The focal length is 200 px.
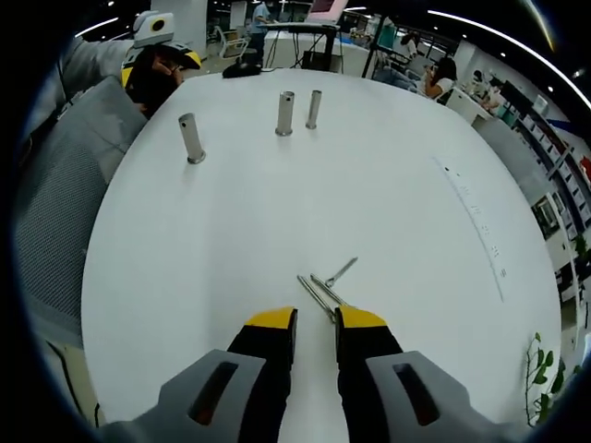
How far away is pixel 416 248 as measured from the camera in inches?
7.58

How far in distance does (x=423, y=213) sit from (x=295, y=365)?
0.739ft

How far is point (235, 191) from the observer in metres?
0.197

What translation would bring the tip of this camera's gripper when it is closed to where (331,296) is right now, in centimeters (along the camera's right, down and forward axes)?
(1.6, -0.1, 3.0)

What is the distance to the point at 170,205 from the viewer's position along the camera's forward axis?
0.579ft

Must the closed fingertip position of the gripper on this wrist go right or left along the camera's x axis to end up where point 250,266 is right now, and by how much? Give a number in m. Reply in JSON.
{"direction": "left", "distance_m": 0.052}

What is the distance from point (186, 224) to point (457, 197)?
388 millimetres

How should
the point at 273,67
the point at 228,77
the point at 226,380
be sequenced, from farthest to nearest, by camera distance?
the point at 273,67 → the point at 228,77 → the point at 226,380

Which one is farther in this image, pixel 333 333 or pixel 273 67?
pixel 273 67

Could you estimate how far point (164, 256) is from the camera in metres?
0.148

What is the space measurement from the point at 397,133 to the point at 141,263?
0.445 meters

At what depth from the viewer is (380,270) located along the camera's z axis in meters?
0.174

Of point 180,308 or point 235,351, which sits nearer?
point 235,351

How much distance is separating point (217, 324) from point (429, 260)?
22.0 centimetres

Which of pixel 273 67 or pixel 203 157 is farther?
pixel 273 67

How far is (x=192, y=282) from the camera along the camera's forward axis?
0.142m

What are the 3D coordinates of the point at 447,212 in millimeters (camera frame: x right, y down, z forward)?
(205, -16, 233)

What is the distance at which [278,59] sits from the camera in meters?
1.419

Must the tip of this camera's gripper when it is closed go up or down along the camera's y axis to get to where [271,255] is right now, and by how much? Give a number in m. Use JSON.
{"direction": "up", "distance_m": 0.035}

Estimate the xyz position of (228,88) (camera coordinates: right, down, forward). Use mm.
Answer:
(-184, -319, 351)

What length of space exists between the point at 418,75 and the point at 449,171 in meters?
2.464

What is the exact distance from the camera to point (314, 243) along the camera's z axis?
0.179 meters

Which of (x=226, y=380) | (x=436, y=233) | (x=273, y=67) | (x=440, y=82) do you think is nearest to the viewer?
(x=226, y=380)

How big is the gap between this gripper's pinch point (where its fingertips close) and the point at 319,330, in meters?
0.028

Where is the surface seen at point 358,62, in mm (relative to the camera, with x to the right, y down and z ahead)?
(516, -1613, 1405)

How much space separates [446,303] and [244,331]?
20.3 centimetres

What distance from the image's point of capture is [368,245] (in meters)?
0.186
